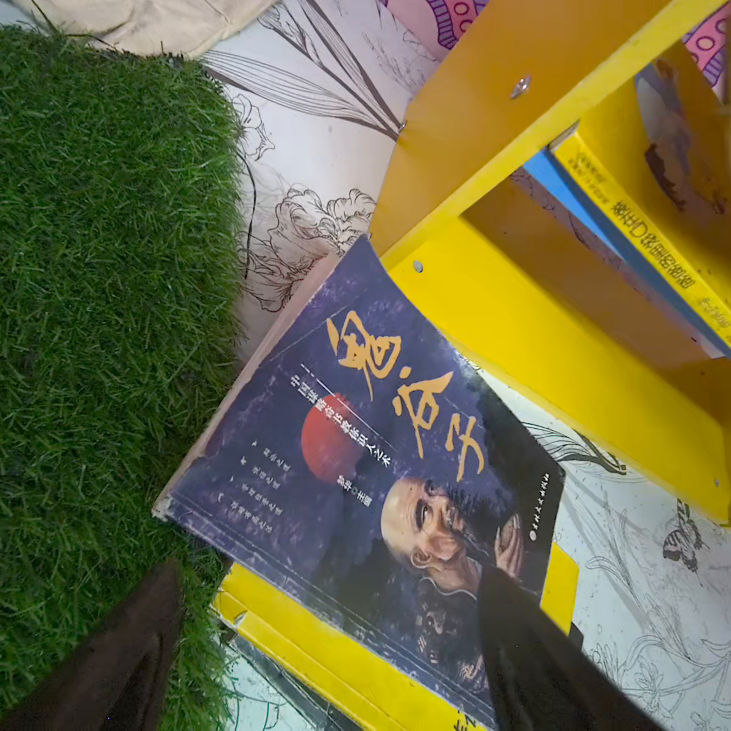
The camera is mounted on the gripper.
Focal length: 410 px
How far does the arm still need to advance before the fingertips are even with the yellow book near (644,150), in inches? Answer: 5.9 in
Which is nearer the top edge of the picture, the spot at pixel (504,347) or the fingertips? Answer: the spot at pixel (504,347)
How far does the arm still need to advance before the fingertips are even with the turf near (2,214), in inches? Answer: 5.0 in
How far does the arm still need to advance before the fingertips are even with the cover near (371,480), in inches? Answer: 3.7 in
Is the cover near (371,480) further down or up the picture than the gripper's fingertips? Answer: up
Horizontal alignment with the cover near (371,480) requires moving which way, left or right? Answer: right
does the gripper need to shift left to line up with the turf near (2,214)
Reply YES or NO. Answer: YES
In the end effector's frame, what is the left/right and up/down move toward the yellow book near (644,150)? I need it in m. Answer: right: 0.154 m, then up: 0.083 m
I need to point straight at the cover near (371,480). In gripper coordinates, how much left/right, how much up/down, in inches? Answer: right: 0.9 in, then down: 2.1 in
